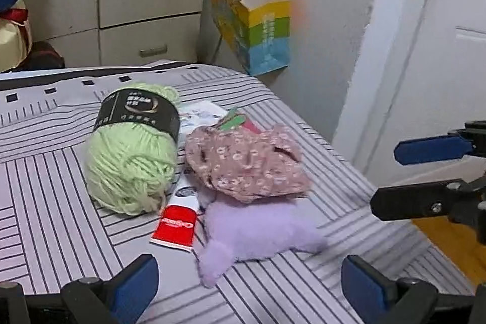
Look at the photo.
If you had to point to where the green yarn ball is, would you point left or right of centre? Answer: left
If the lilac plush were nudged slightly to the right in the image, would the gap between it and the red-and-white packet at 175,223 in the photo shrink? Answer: no
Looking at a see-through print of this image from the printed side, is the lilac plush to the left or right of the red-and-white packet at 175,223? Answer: right
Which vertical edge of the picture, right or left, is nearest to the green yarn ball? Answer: left
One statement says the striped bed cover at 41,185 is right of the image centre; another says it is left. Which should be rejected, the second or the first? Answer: the first
